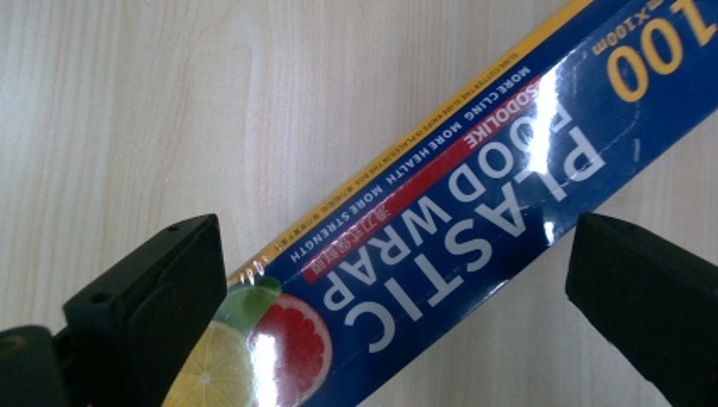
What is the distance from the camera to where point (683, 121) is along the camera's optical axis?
10.5 centimetres

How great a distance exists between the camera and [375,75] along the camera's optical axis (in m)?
0.165

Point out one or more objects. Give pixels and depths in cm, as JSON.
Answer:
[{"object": "box", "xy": [473, 204], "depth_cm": 10.3}]

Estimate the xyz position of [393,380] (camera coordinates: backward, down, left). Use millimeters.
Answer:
(-154, 74, -14)

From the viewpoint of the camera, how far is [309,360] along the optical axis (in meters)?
0.101

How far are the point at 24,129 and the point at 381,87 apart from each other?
15.9 centimetres

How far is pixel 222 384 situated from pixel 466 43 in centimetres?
16.4

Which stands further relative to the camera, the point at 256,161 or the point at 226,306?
the point at 256,161

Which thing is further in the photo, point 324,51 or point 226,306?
point 324,51

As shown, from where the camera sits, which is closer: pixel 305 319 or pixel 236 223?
pixel 305 319

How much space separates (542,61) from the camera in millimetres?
105

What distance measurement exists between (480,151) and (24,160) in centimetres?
18.9

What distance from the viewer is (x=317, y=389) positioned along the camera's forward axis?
0.101 meters

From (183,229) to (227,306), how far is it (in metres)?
0.033

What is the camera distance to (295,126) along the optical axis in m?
0.163

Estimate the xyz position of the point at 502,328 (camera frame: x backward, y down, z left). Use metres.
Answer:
(-0.156, 0.053, -0.061)

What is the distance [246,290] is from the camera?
0.333 feet

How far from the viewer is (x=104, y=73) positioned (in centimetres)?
16.3
